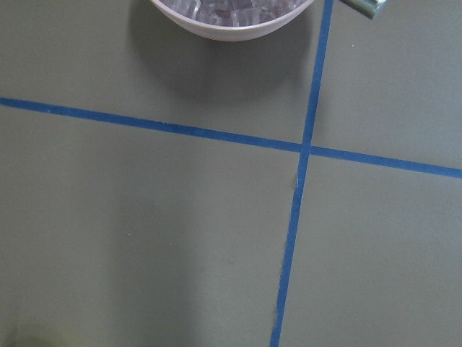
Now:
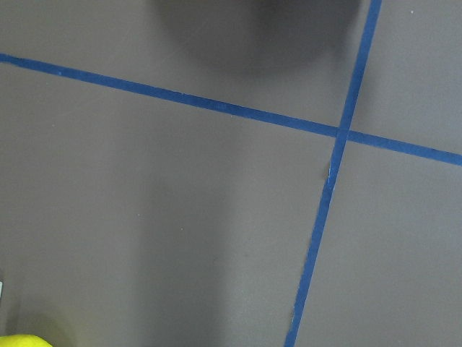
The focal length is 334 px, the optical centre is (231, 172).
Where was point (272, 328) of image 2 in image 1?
[258, 327]
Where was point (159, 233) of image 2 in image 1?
[150, 250]
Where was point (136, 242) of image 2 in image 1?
[128, 260]
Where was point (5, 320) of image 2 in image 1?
out of view
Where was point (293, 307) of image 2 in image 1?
[275, 305]
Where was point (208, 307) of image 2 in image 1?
[199, 314]
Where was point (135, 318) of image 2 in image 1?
[131, 332]
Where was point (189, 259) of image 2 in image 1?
[179, 271]
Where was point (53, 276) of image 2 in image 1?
[50, 300]
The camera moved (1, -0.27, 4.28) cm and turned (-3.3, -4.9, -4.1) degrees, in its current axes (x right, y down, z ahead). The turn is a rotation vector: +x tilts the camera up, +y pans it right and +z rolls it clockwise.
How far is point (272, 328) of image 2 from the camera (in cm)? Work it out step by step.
Match in image 1: (258, 327)
Lens distortion: small
Without the rotation = (258, 327) rotated by (3.3, 4.9, 4.1) degrees = (276, 308)
Disparity in y = 308 - 328 = -20 px
Pixels from centre = 308 - 172 = 136 px
Depth = (focal length × move down - pixels from centre × move ahead) / disparity = (334 × (-0.27) - 136 × 4.28) / (-20) = (-90.18 - 582.08) / (-20) = -672.26 / (-20) = 33.6 cm
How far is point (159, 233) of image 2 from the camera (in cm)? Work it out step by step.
Match in image 1: (150, 250)
Lens distortion: small
Without the rotation = (150, 250) rotated by (3.3, 4.9, 4.1) degrees = (176, 224)
Disparity in x = 176 - 159 = 17 px
Pixels from centre = 176 - 231 = -55 px
Depth = (focal length × move right - pixels from centre × move ahead) / disparity = (334 × 1 - (-55) × 4.28) / 17 = (334 - (-235.4)) / 17 = 569.4 / 17 = 33.5 cm
